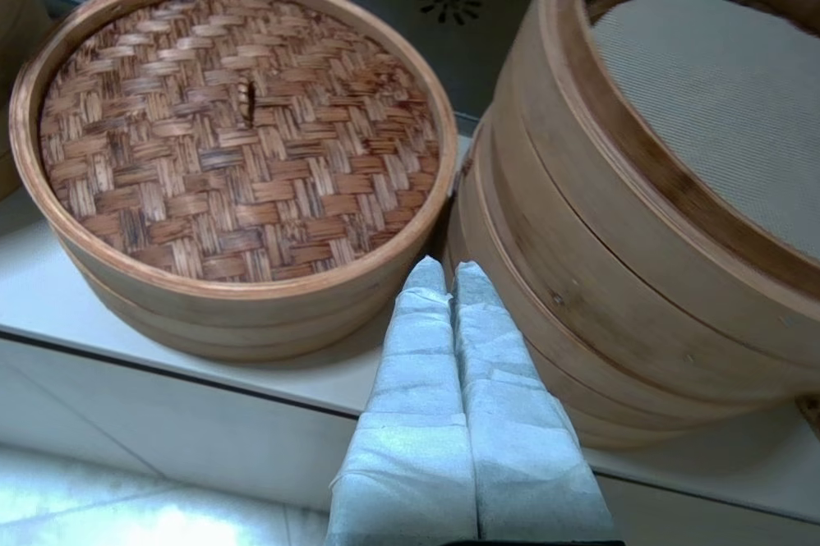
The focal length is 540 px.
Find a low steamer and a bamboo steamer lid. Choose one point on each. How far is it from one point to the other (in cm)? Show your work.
Low steamer: at (236, 317), depth ≈ 29.9 cm
Bamboo steamer lid: at (236, 139), depth ≈ 32.3 cm
Difference in the image plane ≈ 10.7 cm
Depth difference = 32.3 - 29.9 = 2.4 cm
Total distance = √(difference in the image plane² + depth difference²) = √(10.7² + 2.4²) = 11.0 cm
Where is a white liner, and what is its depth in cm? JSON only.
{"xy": [762, 121], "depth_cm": 27.7}
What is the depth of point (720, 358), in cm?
24.1
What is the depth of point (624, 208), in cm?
21.0
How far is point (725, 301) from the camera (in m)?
0.21
